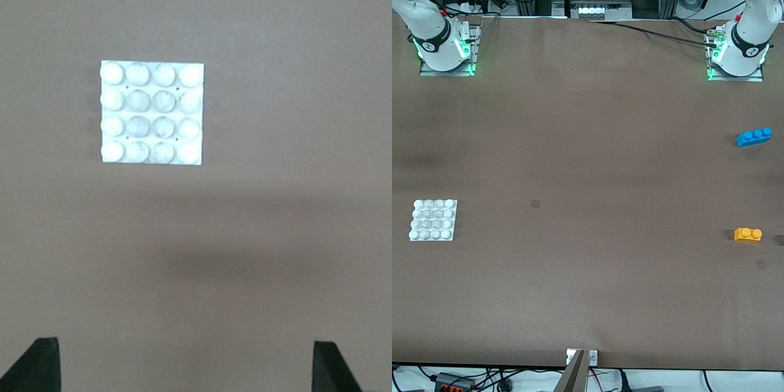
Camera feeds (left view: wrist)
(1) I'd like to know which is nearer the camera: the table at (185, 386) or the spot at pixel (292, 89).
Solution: The spot at pixel (292, 89).
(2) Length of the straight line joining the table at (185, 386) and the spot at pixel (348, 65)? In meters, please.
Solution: 0.492 m.
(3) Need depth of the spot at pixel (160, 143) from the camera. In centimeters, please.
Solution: 55.3 cm.
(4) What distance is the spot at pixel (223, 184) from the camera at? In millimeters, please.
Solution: 562 mm.
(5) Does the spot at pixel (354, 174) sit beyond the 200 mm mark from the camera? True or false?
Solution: True.
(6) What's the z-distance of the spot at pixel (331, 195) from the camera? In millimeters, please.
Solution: 554 mm.
